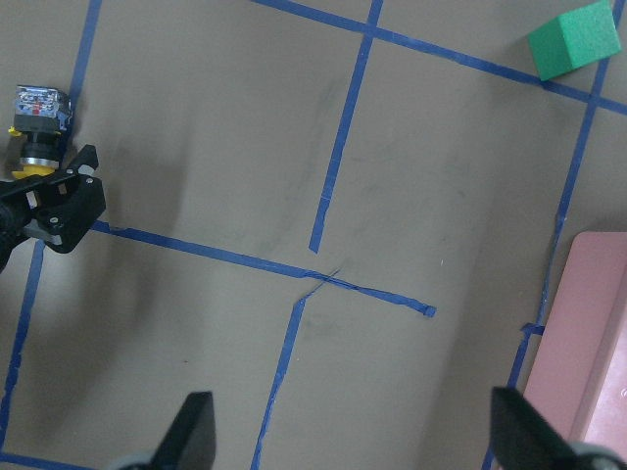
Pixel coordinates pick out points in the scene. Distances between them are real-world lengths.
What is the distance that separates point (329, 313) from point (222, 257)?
4.57 inches

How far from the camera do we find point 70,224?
0.314 metres

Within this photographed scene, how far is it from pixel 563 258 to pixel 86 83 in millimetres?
486

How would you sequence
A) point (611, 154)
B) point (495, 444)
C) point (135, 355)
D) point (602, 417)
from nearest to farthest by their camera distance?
1. point (495, 444)
2. point (602, 417)
3. point (135, 355)
4. point (611, 154)

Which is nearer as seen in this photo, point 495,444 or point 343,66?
point 495,444

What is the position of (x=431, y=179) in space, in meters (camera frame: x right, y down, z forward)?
(0.113, -0.055, 0.440)

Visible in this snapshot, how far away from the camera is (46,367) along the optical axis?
1.381ft

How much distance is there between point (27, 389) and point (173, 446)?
0.396m

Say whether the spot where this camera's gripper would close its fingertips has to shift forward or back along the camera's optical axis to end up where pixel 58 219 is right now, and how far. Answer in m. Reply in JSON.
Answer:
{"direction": "forward", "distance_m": 0.148}

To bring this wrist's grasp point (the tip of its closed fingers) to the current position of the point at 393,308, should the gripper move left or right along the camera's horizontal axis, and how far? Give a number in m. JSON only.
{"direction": "right", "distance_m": 0.065}

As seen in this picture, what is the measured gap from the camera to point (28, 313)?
0.416 metres

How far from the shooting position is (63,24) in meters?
0.398

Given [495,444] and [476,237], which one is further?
[476,237]

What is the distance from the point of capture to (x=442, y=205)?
444 millimetres

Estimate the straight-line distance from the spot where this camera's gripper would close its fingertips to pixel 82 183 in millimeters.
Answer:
269

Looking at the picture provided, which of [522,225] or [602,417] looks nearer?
[602,417]

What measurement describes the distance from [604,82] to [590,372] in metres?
0.281

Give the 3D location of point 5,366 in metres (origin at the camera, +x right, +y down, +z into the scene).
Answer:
(-0.286, 0.120, 0.418)

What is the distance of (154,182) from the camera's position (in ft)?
1.366

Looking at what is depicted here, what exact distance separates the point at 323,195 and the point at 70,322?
26.4 cm

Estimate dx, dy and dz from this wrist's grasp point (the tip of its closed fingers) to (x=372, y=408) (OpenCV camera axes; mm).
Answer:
(46, 115, 294)

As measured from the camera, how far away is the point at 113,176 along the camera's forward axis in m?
0.413

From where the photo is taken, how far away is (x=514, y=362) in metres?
0.465

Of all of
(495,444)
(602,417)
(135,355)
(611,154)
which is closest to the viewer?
(495,444)

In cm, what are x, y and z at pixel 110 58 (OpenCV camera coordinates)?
(-18.2, -15.9, 40.4)

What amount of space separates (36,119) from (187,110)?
4.82 inches

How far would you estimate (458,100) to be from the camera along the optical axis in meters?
0.436
